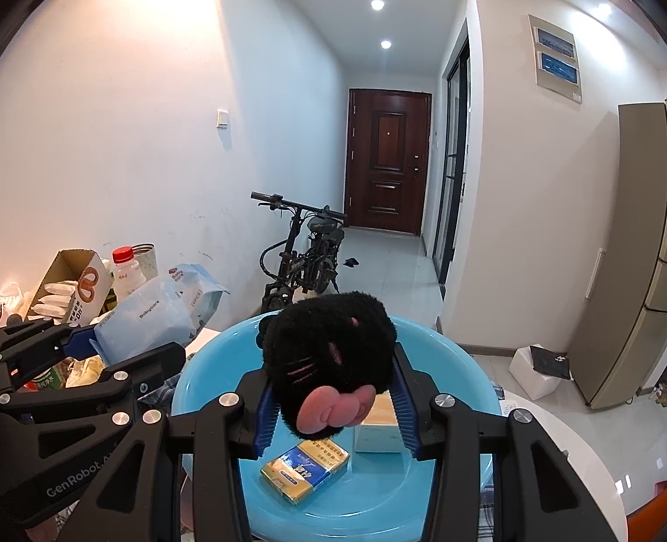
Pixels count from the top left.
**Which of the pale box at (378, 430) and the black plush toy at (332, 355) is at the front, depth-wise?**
The black plush toy.

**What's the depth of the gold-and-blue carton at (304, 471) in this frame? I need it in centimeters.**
21.9 centimeters.

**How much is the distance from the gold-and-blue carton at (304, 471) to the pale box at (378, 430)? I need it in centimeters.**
9.0 centimeters.

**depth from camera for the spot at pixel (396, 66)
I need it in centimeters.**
275.4 centimeters.

